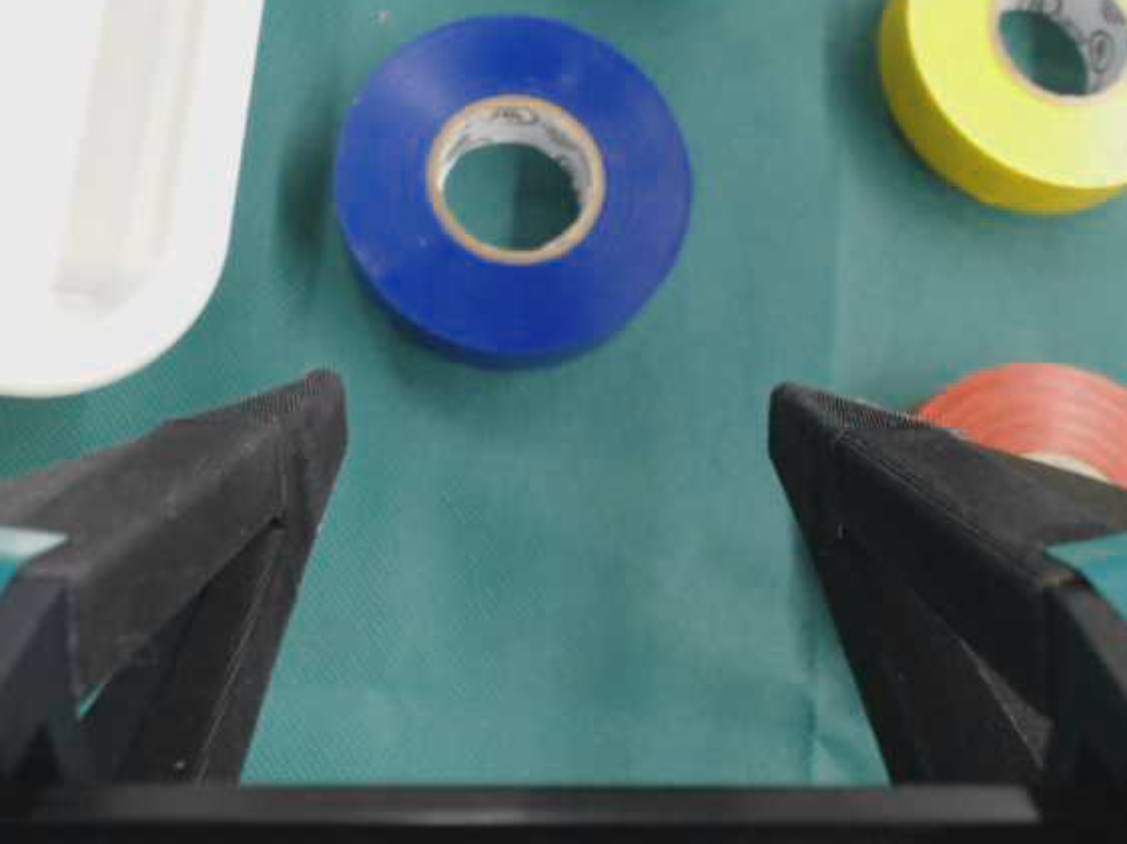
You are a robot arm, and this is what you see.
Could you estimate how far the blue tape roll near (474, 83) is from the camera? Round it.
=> around 0.27 metres
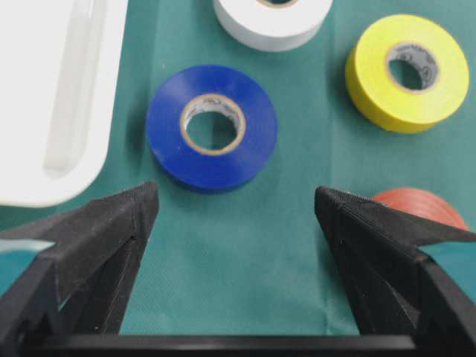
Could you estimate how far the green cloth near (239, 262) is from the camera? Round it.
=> around 0.27 metres
